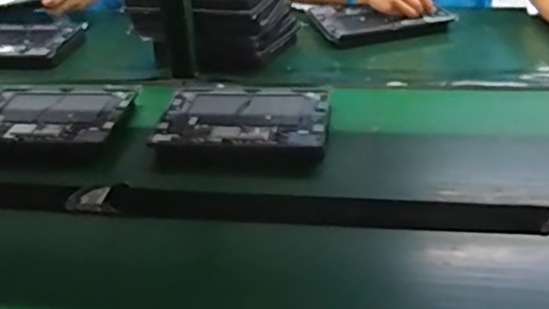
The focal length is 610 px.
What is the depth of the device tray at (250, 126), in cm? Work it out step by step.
Endpoints: (154, 128), (328, 133)
True size ~ 26.8 cm
Size in pixels = sqrt((328 - 154)**2 + (133 - 128)**2) = 174 px
Depth = focal length * true size / size in pixels = 610 * 26.8 / 174 = 94.0 cm
